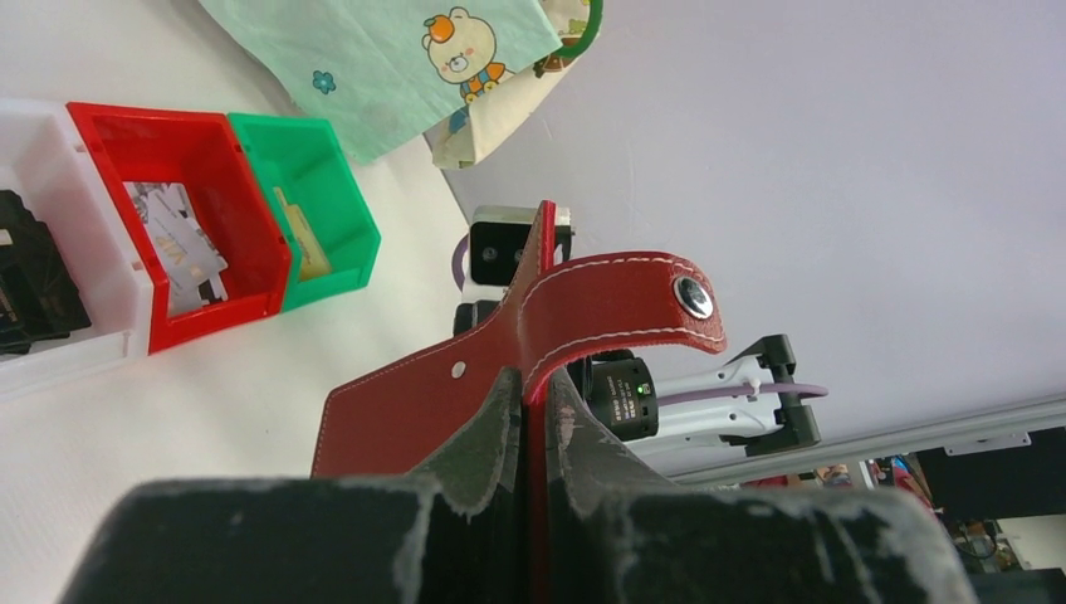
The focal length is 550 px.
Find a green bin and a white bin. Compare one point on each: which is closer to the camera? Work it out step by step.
Green bin: at (291, 145), depth ~ 56.3 cm
White bin: at (45, 164), depth ~ 37.8 cm
Comparison: 37.8 < 56.3
Closer to the camera: white bin
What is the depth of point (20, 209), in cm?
38.4
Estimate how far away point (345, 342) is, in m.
0.60
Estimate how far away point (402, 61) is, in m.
0.54
